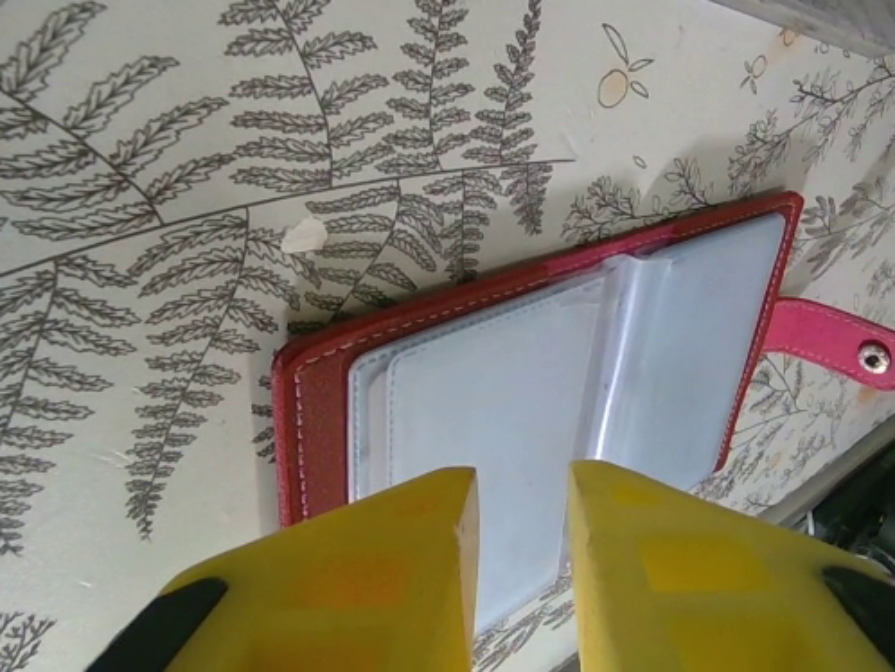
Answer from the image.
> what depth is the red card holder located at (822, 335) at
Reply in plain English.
About 23.0 cm from the camera.
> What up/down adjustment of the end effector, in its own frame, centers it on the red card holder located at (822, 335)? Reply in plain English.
It's 5.6 cm down in the gripper's frame.
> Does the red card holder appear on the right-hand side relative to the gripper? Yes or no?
yes
